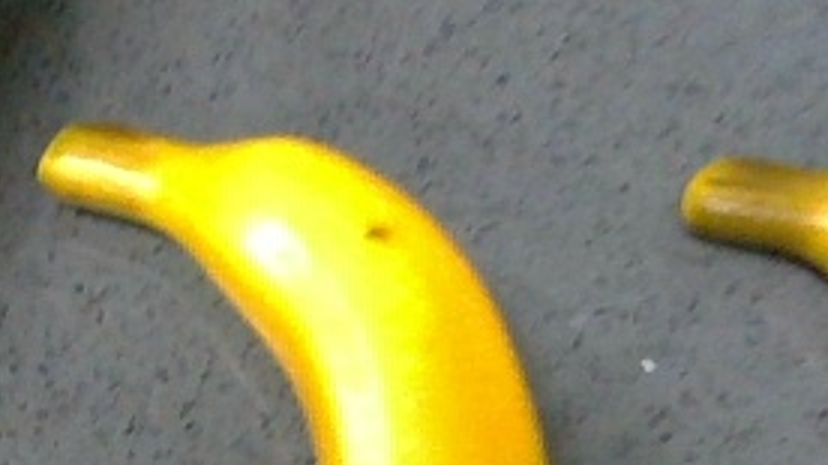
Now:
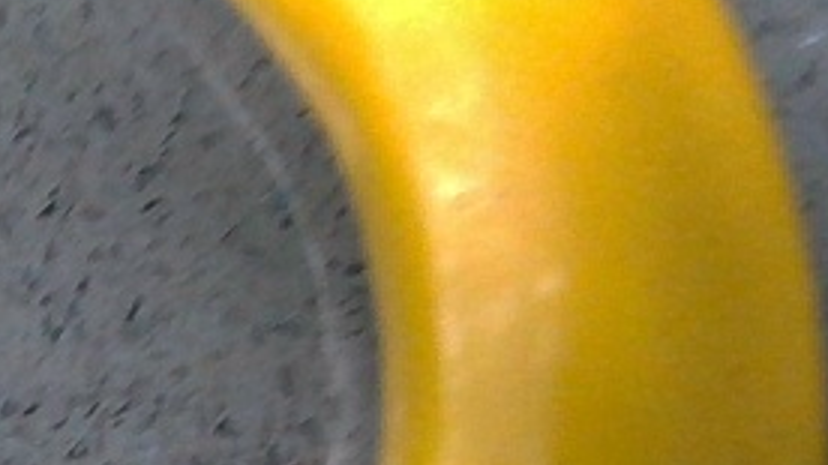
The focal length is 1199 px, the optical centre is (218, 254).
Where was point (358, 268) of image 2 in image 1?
[312, 461]
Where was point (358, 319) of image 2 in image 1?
out of view
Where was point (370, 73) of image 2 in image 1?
[307, 343]
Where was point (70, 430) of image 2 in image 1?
out of view
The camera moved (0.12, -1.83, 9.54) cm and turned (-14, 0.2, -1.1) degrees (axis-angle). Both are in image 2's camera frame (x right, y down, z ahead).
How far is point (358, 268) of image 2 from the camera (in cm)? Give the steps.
In image 1: (312, 461)
Lens distortion: small
With the camera's turn undone = (312, 461) rotated by (14, -0.2, 1.1) degrees = (306, 168)
Parallax in y = 168 − 268 = -100 px
Pixels from centre = 168 − 254 = -86 px
Depth = (focal length × move down − pixels from centre × move ahead) / parallax = (1199 × (-1.83) − (-86) × 9.54) / (-100) = (-2194.17 − (-820.44)) / (-100) = -1373.73 / (-100) = 13.7 cm
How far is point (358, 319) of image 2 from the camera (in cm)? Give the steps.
In image 1: out of view, so can't triangulate
Depth by eye ≈ 13.5 cm
